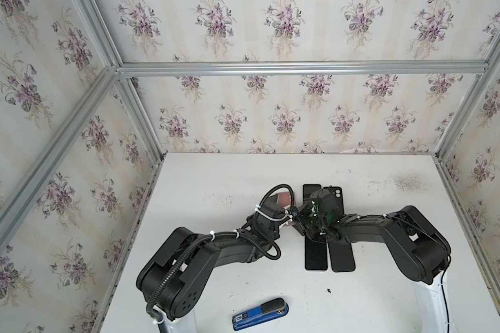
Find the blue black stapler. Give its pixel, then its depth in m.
(277, 307), 0.793 m
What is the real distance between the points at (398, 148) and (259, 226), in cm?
79.4
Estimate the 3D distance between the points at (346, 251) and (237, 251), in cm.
44.2
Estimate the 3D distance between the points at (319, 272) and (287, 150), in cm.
55.2
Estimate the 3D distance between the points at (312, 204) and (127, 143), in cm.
70.6
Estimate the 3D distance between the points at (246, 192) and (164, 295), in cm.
64.8
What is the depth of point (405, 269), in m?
0.586
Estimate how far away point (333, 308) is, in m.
0.849
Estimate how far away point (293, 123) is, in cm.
120.0
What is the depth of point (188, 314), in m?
0.506
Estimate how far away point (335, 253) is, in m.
0.948
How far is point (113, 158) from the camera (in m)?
0.972
